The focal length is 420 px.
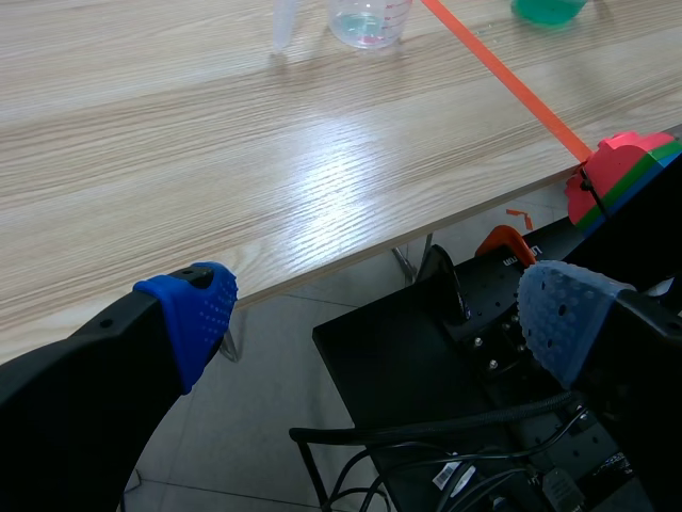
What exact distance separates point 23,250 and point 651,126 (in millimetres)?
524

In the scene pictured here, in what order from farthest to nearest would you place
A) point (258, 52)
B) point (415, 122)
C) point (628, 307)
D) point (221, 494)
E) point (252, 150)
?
point (221, 494) > point (258, 52) > point (415, 122) > point (252, 150) > point (628, 307)

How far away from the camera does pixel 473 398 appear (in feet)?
1.546

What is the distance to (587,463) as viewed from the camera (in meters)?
0.443

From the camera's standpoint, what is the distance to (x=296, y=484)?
84.7cm

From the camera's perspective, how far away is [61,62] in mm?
349

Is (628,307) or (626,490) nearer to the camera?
(628,307)

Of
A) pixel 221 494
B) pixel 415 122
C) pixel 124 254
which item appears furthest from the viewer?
pixel 221 494

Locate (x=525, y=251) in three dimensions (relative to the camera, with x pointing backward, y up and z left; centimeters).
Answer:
(-54.7, 1.7, -23.7)

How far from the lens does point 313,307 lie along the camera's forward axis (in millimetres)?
1036

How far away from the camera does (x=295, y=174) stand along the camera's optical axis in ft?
1.034

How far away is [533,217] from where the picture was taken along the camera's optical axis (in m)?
1.155

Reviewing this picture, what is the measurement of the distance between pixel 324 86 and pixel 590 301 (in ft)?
1.082

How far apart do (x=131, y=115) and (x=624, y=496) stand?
0.581 m

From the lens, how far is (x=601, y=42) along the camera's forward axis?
1.483ft

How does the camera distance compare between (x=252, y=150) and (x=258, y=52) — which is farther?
(x=258, y=52)

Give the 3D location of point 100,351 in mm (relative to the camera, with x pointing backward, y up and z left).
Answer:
(-73, -15, 43)

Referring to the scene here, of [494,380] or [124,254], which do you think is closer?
[124,254]

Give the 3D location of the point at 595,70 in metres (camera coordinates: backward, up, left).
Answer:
(-0.424, 0.198, -0.256)

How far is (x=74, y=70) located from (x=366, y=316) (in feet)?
1.247

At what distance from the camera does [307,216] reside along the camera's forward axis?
298 millimetres

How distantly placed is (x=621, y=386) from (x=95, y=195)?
0.315 metres

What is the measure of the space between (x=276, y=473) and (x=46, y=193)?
2.445ft
